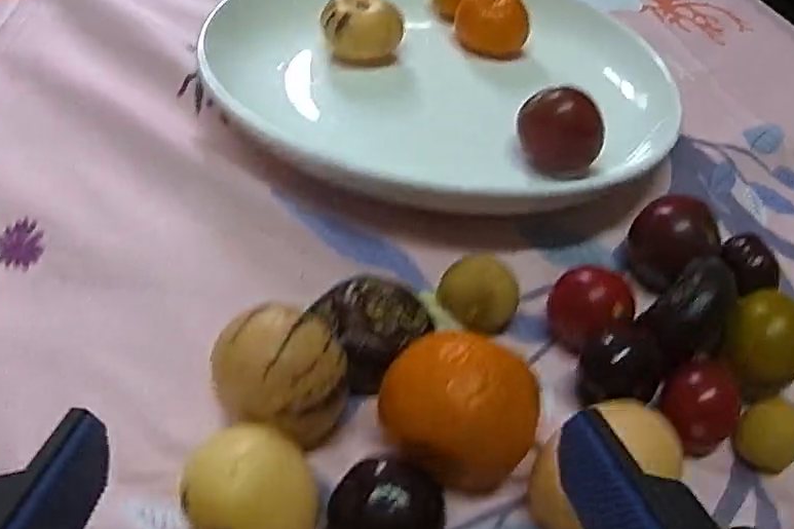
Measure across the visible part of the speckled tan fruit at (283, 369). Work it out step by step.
Real size: about 4.0 cm
Edges: (216, 342), (346, 395)
Apparent size = sqrt((346 - 216)^2 + (395 - 342)^2) = 140 px
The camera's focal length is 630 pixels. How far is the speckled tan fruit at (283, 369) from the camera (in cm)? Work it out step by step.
Distance from the camera = focal length * real size / apparent size = 630 * 4.0 / 140 = 18.0 cm
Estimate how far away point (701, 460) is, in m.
0.178
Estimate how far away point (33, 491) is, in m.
0.083
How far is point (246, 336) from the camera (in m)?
0.174
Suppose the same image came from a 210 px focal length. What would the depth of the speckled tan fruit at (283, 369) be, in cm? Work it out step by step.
Distance from the camera = focal length * real size / apparent size = 210 * 4.0 / 140 = 6.0 cm
